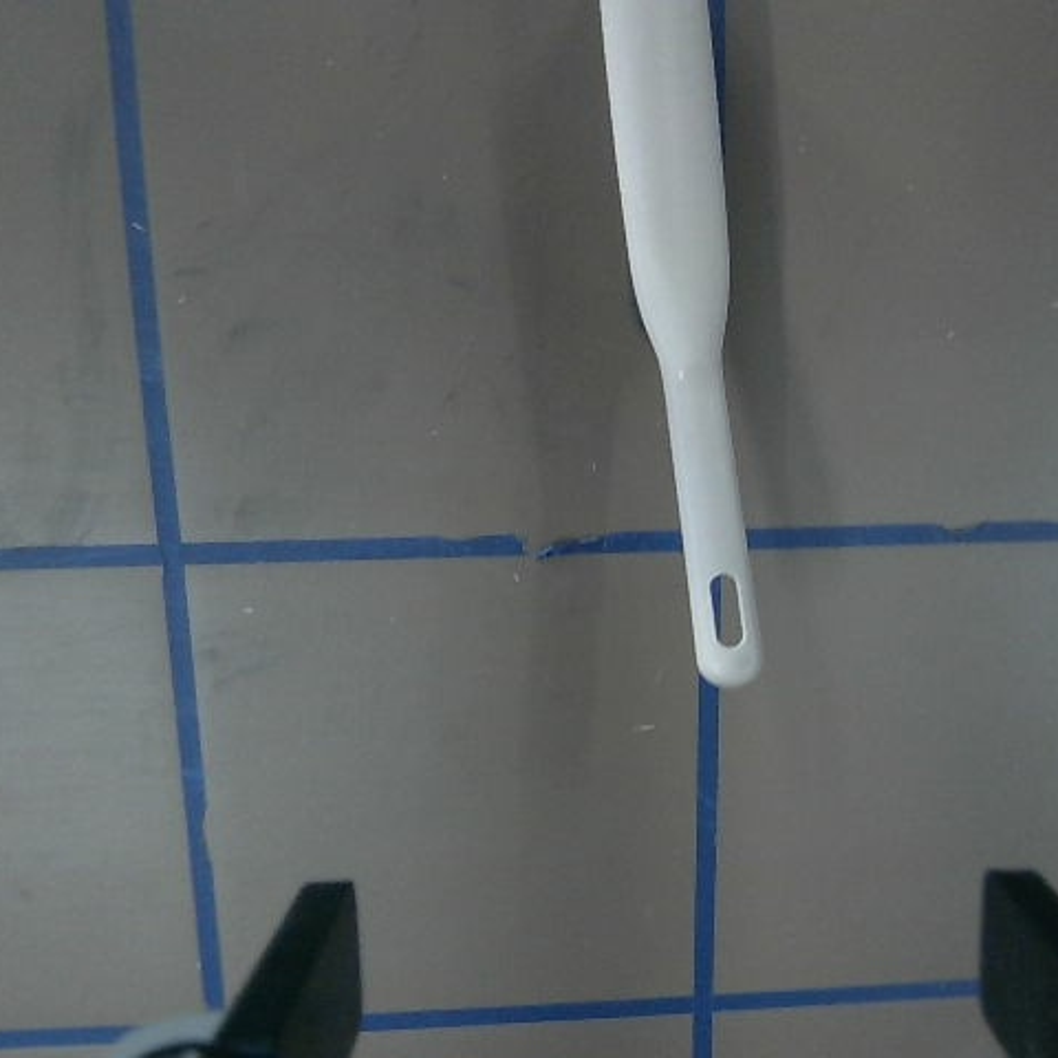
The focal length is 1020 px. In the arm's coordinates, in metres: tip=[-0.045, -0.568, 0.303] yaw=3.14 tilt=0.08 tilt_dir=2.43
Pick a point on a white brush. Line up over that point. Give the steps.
White brush: at (655, 38)
Spot straight below the gripper: (578, 563)
Offset right in the picture ≈ 0.029 m
Offset up in the picture ≈ 0.203 m
Picture right, in the arm's axes = (cos(yaw), sin(yaw)) = (cos(3.14), sin(3.14)) = (-1.000, 0.002)
Picture up, in the arm's axes = (-sin(yaw), cos(yaw)) = (-0.002, -1.000)
Move = offset right · picture right + offset up · picture up = 0.029 · (-1.000, 0.002) + 0.203 · (-0.002, -1.000) = (-0.029, -0.203) m
Goal = tip + move = (-0.045, -0.568) + (-0.029, -0.203) = (-0.074, -0.771) m
Length of the move = √((-0.029)² + (-0.203)²) = 0.205 m
Lined up before the move (within 0.02 m)? 0.205 ≥ 0.02, so no
